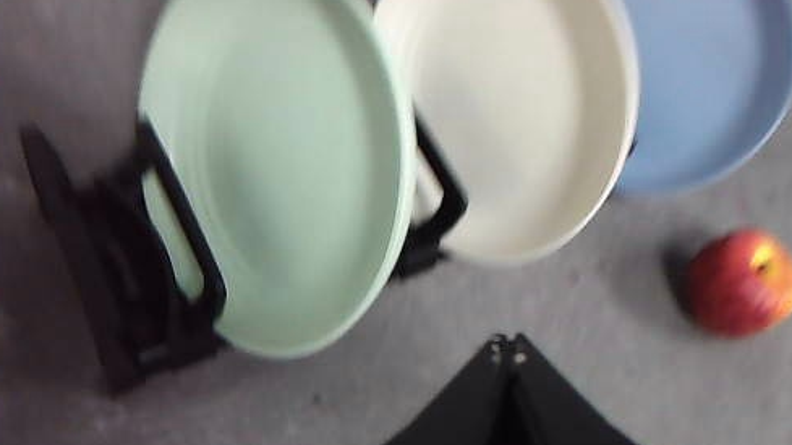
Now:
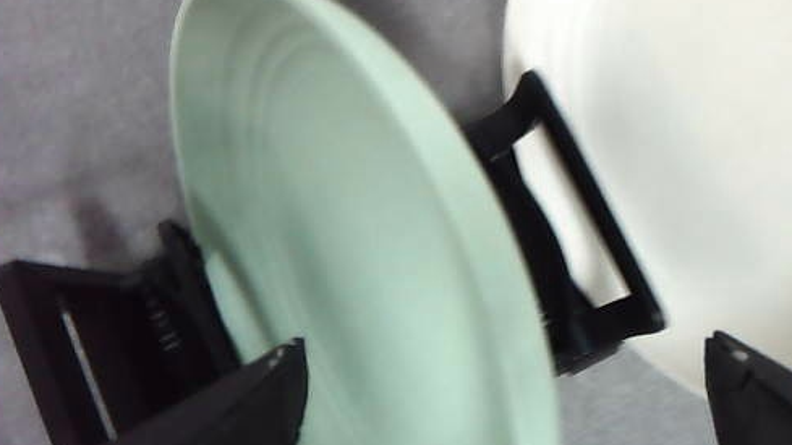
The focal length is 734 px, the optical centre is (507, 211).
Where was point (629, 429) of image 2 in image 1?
[442, 322]
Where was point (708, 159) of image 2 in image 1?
[488, 120]
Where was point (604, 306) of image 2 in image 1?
[425, 221]
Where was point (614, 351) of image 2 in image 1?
[431, 266]
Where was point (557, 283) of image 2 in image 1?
hidden
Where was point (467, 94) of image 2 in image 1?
hidden
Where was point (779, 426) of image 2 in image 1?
on the gripper
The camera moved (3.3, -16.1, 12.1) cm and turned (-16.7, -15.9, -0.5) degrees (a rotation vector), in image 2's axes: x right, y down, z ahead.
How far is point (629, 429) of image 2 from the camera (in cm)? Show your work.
In image 1: (442, 322)
Lens distortion: small
Without the rotation = (442, 322) rotated by (16.7, 15.9, 0.5) degrees = (649, 105)
Shift in y = 105 - 429 = -324 px
Pixels from centre = 105 - 211 = -106 px
Depth = (focal length · move down - pixels from centre · move ahead) / shift = (734 · (-16.1) - (-106) · 12.1) / (-324) = (-11817.4 - (-1282.6)) / (-324) = -10534.8 / (-324) = 32.5 cm
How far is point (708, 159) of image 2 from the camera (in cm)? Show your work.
In image 1: (488, 120)
Lens distortion: small
Without the rotation = (488, 120) rotated by (16.7, 15.9, 0.5) degrees = (707, -120)
Shift in y = -120 - 159 = -279 px
Pixels from centre = -120 - 211 = -331 px
Depth = (focal length · move down - pixels from centre · move ahead) / shift = (734 · (-16.1) - (-331) · 12.1) / (-279) = (-11817.4 - (-4005.1)) / (-279) = -7812.3 / (-279) = 28.0 cm
